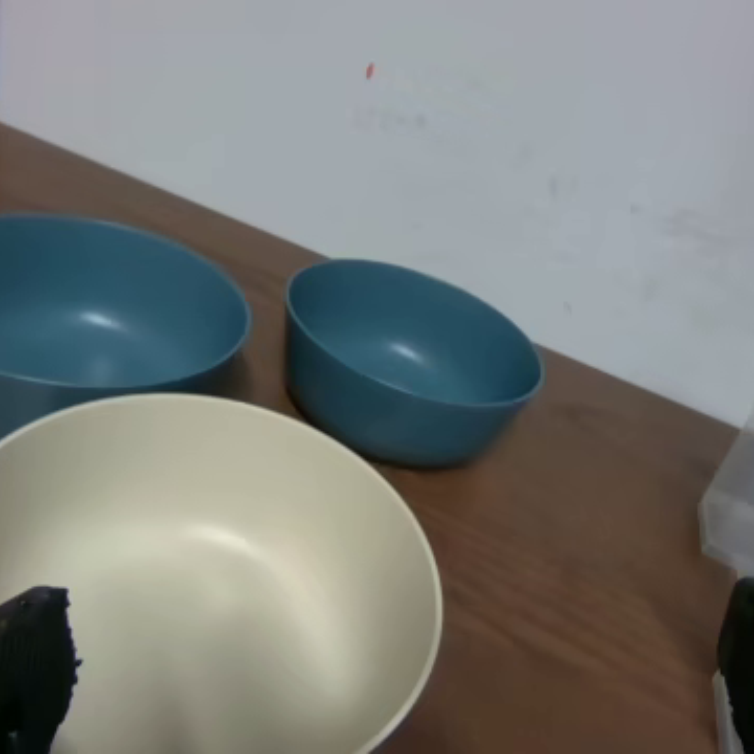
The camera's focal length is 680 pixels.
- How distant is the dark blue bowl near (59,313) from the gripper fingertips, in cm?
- About 36.9cm
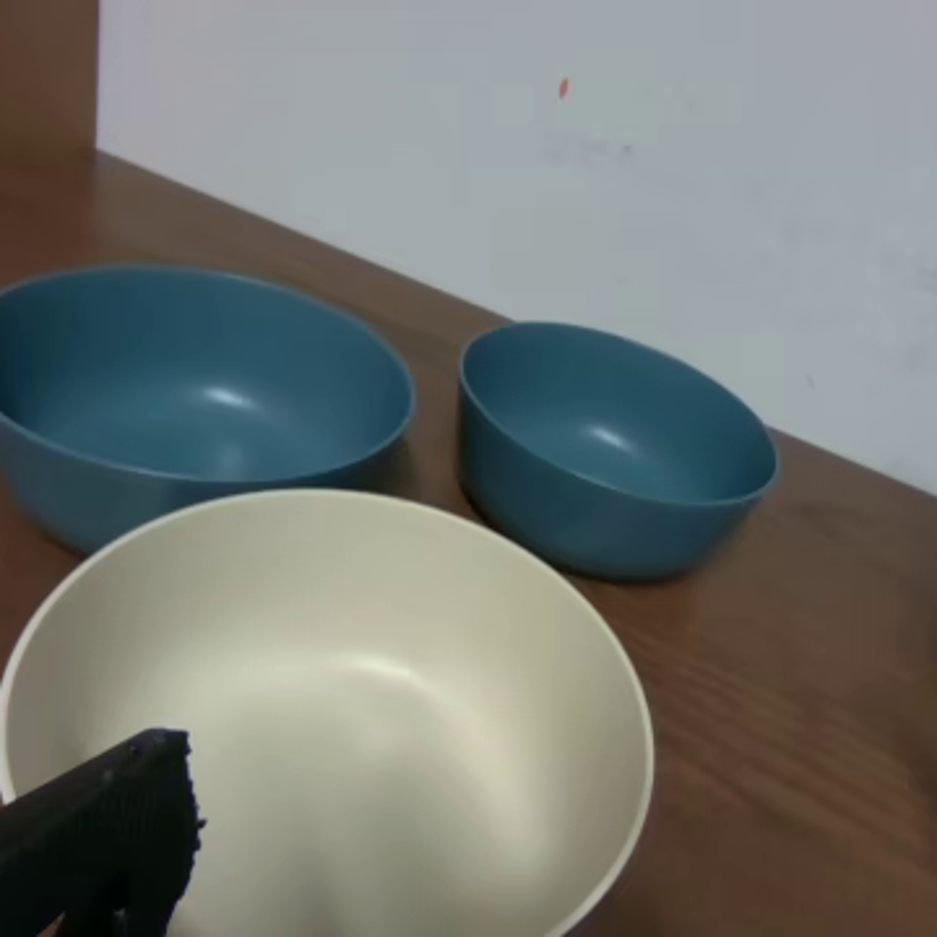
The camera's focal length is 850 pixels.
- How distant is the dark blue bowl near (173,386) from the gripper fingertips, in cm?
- About 36.9cm
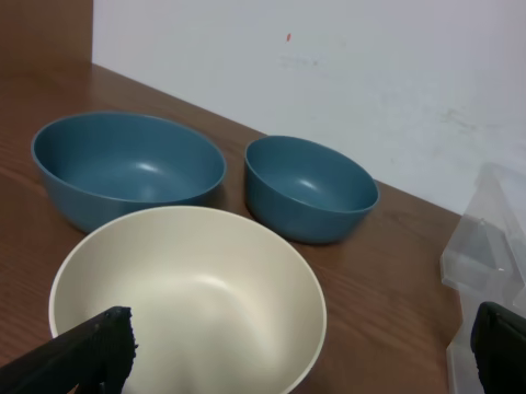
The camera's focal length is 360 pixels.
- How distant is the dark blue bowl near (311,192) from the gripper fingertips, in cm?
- About 40.0cm
